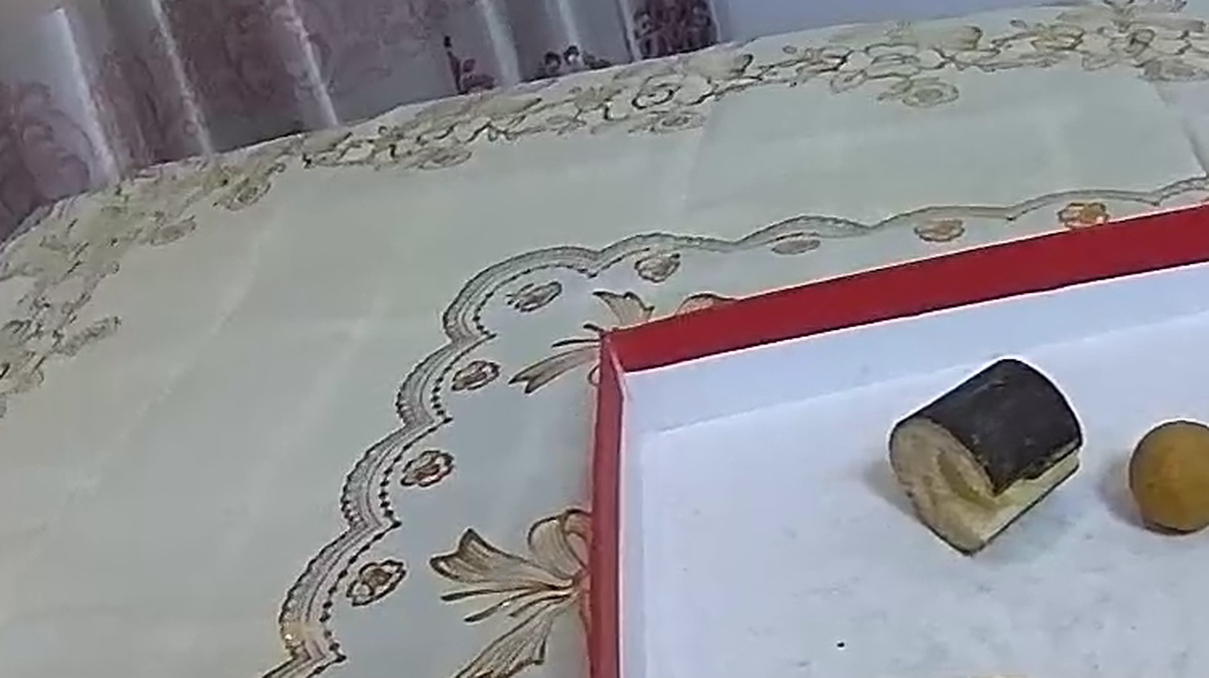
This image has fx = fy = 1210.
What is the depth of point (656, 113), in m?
0.584
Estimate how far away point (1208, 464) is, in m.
0.274
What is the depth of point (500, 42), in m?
1.210
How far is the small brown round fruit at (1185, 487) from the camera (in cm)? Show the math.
True span ~ 2.7 cm
Endpoints: (1185, 421), (1185, 532)
Span in the image = 532 - 421 = 111 px
Depth = focal length * true span / span in the image = 1210 * 2.7 / 111 = 29.4 cm
